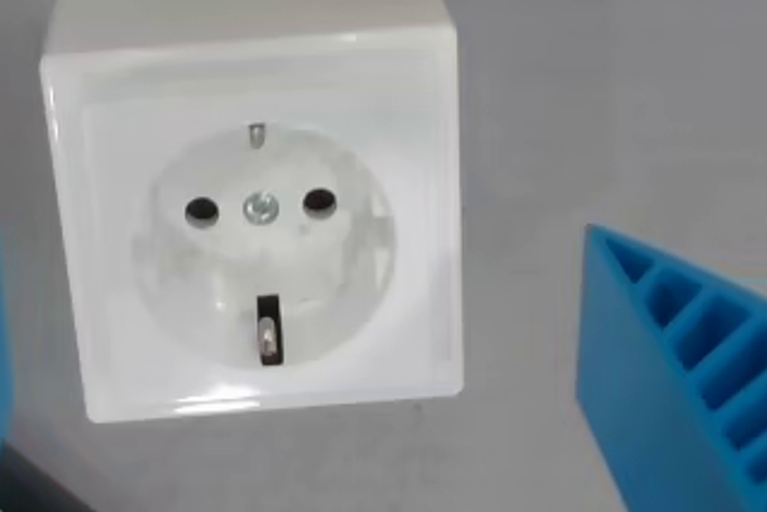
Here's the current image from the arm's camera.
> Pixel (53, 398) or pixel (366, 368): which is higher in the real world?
pixel (366, 368)
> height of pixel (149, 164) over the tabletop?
approximately 4.8 cm
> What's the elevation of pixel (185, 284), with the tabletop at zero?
approximately 4.0 cm
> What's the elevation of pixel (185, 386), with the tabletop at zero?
approximately 5.0 cm
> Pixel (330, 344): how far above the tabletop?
approximately 4.8 cm
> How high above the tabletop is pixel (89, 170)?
approximately 4.8 cm
